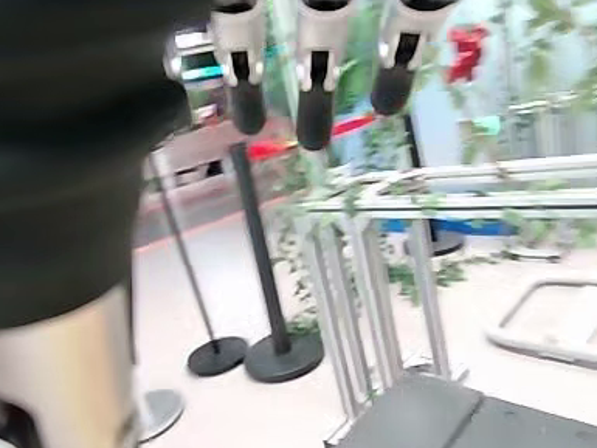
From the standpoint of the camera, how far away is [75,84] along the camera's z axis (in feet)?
0.185

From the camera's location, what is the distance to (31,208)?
0.065 m

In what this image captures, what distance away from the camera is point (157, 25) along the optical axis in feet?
0.196

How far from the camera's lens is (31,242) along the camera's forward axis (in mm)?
69

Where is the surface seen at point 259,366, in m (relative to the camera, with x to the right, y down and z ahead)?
(-0.155, 0.566, 1.915)

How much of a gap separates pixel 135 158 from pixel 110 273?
0.085 ft

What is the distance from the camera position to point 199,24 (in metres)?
0.067

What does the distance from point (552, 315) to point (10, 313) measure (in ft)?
7.330

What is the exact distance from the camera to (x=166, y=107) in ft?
0.223

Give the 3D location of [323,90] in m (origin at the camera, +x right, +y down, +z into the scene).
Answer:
(0.008, -0.046, 0.172)

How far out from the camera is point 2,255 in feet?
0.222

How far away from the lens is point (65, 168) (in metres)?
0.060

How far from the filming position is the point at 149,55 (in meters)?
0.061

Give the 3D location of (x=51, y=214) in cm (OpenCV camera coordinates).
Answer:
(-3.6, -0.1, 6.8)
